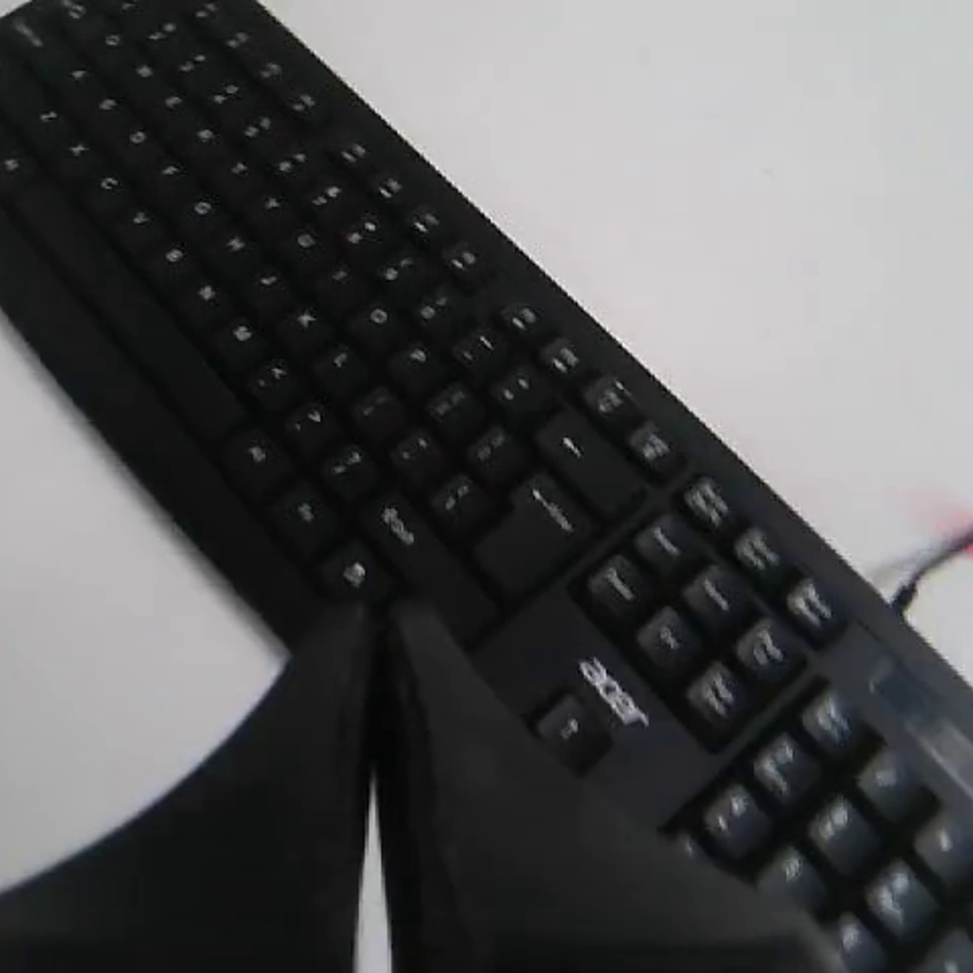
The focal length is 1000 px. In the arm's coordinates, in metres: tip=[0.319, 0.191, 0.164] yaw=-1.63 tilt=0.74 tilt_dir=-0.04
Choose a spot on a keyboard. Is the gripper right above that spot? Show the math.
Keyboard: at (371, 410)
Spot straight below the gripper: (363, 796)
Offset right in the image ~ 0.001 m
Offset up in the image ~ 0.115 m
Image right, in the arm's axes = (cos(yaw), sin(yaw)) = (cos(-1.63), sin(-1.63)) = (-0.059, -0.998)
Image up, in the arm's axes = (-sin(yaw), cos(yaw)) = (0.998, -0.059)
Move = offset right * image right + offset up * image up = 0.001 * (-0.059, -0.998) + 0.115 * (0.998, -0.059) = (0.115, -0.008) m
Target = tip + move = (0.319, 0.191) + (0.115, -0.008) = (0.434, 0.183) m
Distance to move = sqrt(0.115**2 + (-0.008)**2) = 0.115 m
Lined up (within 0.02 m)? 0.115 >= 0.02, so no
